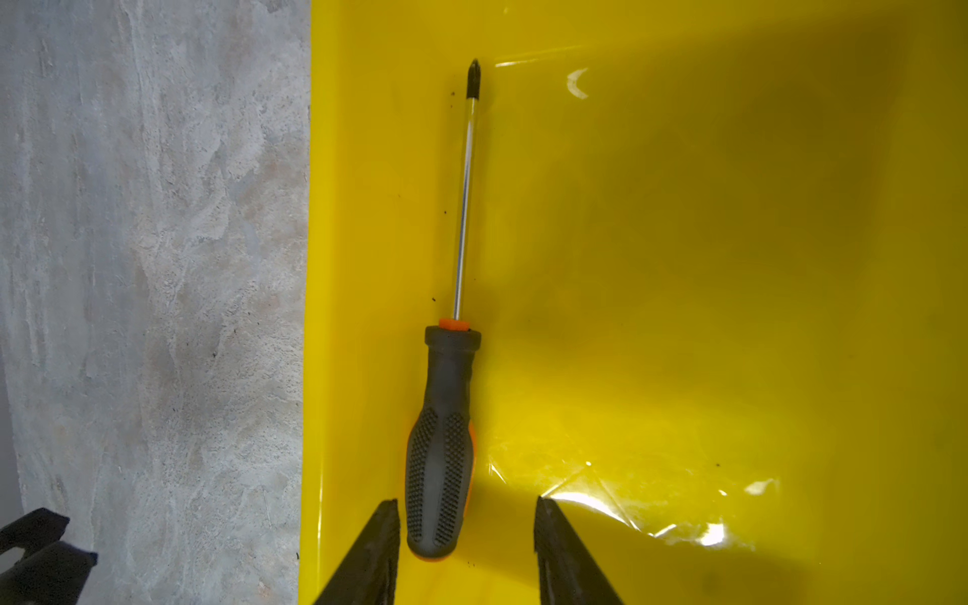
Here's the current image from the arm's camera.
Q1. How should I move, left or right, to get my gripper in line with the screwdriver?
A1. Left.

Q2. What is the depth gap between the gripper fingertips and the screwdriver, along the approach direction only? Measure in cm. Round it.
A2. 3 cm.

